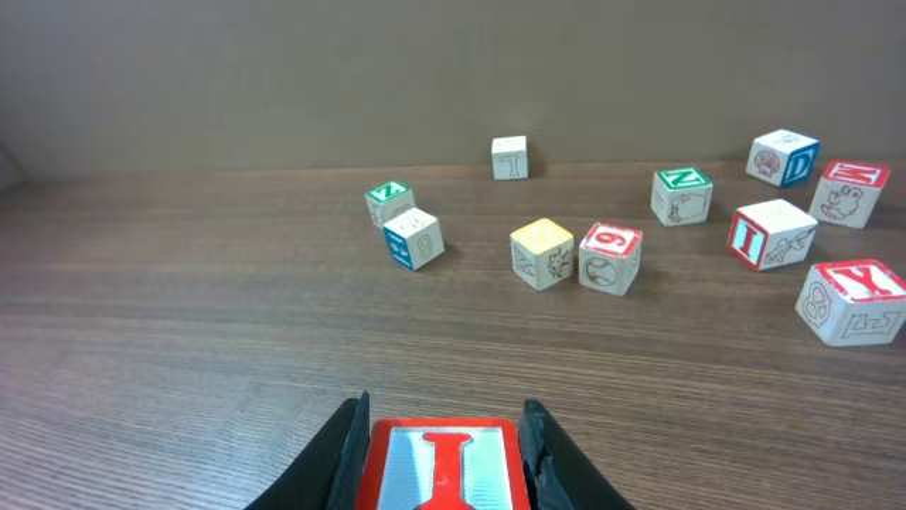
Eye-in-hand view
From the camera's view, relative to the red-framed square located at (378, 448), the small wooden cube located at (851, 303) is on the right.
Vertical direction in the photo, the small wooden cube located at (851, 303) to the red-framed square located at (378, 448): down.
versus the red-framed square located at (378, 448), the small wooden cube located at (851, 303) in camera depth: farther
